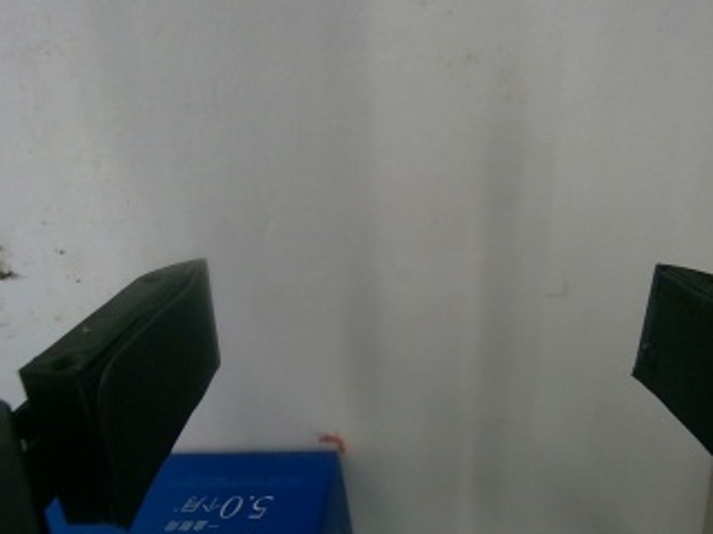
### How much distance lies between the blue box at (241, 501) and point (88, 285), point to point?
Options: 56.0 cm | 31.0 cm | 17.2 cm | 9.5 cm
9.5 cm

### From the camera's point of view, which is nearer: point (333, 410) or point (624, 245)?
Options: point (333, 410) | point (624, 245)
point (624, 245)

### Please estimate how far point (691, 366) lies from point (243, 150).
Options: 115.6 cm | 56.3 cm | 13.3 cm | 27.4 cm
13.3 cm

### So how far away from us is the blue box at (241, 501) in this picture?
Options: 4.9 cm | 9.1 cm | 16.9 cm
16.9 cm

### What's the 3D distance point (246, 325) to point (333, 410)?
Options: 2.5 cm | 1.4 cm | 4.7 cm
4.7 cm

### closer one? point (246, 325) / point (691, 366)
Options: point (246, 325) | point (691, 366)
point (691, 366)

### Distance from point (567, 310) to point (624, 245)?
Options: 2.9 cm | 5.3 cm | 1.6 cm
2.9 cm

